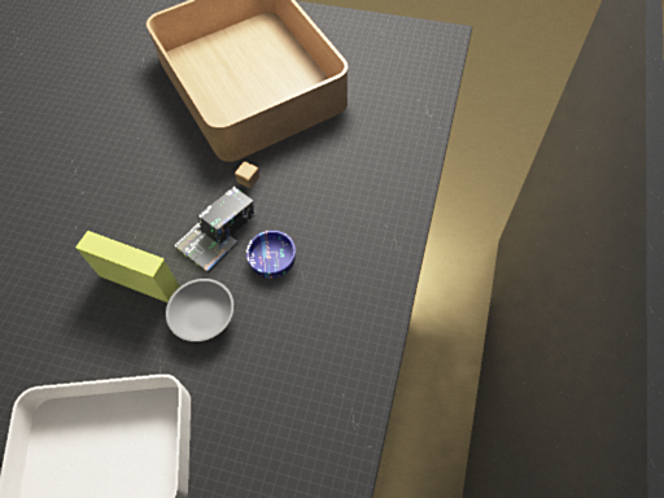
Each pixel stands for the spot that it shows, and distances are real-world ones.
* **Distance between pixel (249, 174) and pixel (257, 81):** 225 millimetres
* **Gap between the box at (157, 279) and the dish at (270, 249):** 104 millimetres
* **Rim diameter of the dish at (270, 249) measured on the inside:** 66 millimetres
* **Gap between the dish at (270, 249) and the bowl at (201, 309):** 49 millimetres
